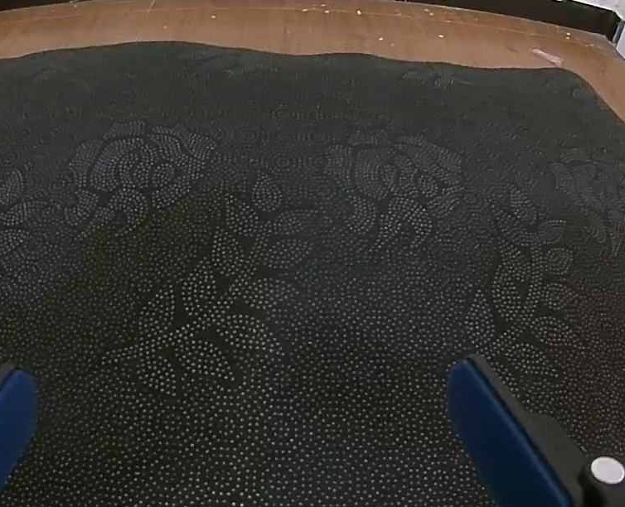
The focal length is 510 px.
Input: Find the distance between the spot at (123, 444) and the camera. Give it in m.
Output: I'd say 0.198 meters.
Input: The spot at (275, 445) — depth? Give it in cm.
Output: The depth is 20.7 centimeters.
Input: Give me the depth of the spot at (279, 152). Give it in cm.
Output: 31.8 centimeters, roughly.
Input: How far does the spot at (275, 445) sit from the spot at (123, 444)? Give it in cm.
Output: Around 6.6 centimeters, point to point.
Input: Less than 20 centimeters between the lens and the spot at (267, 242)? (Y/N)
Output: N
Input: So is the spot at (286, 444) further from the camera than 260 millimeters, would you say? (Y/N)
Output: N
